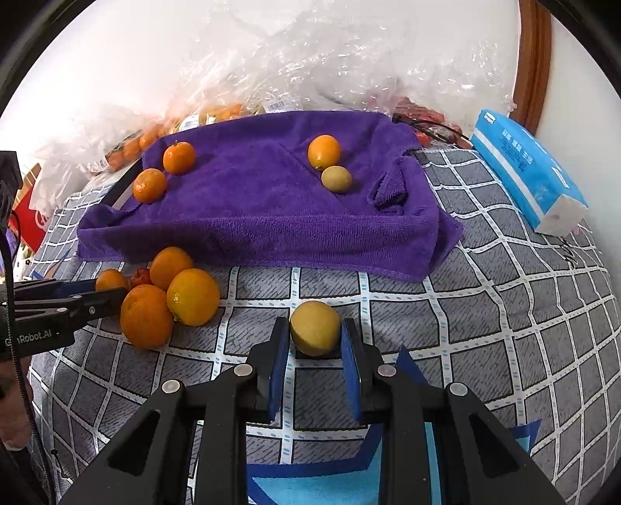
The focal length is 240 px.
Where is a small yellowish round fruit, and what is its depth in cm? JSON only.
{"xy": [193, 295], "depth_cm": 12.0}
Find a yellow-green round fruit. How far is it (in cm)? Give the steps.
Location: (315, 323)
Opposite edges: (315, 301), (315, 356)
Span in the image = 356 - 301 = 55 px
Actual span ~ 2.7 cm
Distance from the camera = focal length * actual span / span in the image = 240 * 2.7 / 55 = 11.8 cm
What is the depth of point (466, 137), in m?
0.256
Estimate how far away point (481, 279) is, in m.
0.132
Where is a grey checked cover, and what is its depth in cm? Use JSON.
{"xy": [518, 316], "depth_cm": 11.0}
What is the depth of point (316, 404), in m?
0.104
